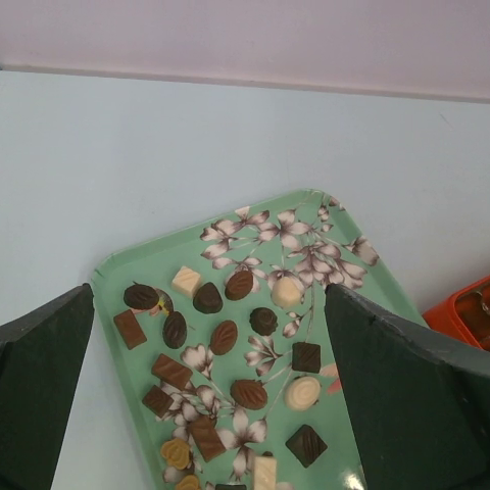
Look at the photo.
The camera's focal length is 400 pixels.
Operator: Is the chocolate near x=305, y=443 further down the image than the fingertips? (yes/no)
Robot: Yes.
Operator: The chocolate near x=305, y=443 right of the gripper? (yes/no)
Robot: Yes.
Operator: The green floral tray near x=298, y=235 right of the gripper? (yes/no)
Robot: Yes.
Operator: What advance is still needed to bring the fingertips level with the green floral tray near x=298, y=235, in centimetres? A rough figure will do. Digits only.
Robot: 23
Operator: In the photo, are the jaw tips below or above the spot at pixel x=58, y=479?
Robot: Above.
